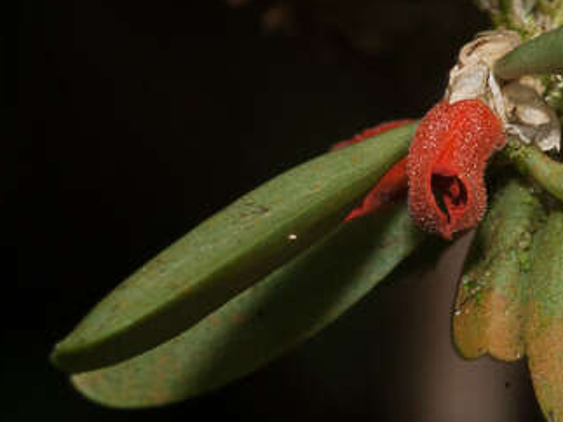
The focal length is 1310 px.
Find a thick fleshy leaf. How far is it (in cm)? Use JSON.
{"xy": [229, 255], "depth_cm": 8.2}
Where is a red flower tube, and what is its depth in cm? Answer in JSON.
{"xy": [452, 166], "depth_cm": 8.7}
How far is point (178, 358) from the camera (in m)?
0.095
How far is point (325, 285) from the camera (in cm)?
9.7
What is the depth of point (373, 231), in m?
0.097
